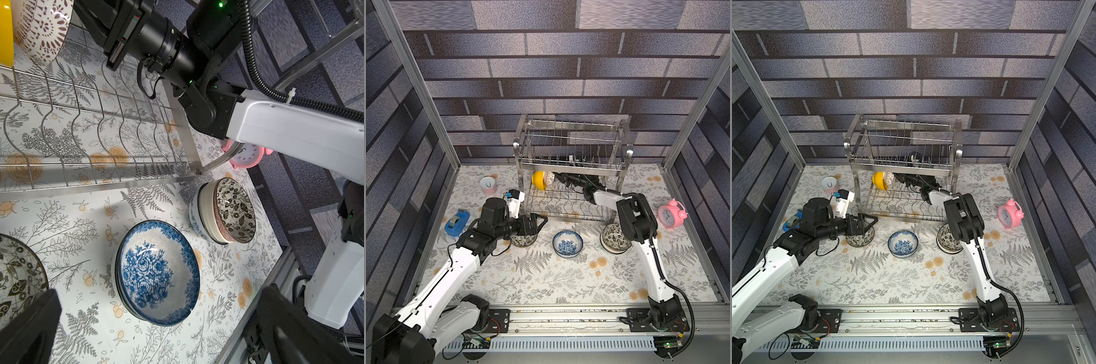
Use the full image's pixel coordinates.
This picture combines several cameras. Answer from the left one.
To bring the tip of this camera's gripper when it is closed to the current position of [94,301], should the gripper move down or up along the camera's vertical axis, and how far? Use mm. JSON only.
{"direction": "down", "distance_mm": 96}

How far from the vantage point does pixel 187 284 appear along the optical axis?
28.6 centimetres

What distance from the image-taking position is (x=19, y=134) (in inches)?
9.87

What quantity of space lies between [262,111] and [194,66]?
10.6cm

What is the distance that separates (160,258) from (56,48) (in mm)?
291

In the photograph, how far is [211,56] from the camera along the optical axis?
0.902 feet

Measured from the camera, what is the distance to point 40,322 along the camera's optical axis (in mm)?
76

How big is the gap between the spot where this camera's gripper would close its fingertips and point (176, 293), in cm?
21.1

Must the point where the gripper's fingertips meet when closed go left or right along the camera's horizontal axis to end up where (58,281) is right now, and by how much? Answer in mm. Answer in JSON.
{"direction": "left", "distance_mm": 140}

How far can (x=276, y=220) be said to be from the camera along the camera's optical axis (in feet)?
2.579

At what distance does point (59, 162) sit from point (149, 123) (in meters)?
0.223

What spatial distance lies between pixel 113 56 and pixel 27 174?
0.182 m

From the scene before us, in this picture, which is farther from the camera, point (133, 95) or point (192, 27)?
point (133, 95)

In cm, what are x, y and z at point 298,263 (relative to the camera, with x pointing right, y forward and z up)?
(39.4, 76.1, -26.4)

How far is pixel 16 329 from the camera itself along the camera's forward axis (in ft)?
0.213

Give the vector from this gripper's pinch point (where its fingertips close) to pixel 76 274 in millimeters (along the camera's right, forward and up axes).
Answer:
(-125, 155, -62)

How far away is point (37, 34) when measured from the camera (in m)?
0.200

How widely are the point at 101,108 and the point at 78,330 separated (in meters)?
0.324

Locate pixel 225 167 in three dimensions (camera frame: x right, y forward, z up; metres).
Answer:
(0.122, 0.625, 0.040)

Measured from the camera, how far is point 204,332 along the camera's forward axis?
1.223 ft

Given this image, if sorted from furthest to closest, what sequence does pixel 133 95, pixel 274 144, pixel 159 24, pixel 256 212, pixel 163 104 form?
pixel 256 212 > pixel 163 104 > pixel 133 95 > pixel 274 144 > pixel 159 24

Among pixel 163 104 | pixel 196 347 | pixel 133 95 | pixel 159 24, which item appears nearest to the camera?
pixel 159 24

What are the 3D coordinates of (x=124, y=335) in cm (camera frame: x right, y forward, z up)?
(-7.9, 27.0, -19.5)

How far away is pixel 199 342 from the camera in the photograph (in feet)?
1.177

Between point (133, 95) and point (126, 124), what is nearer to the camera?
point (126, 124)

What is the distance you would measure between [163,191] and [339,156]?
270 millimetres

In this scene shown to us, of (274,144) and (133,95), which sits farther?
(133,95)
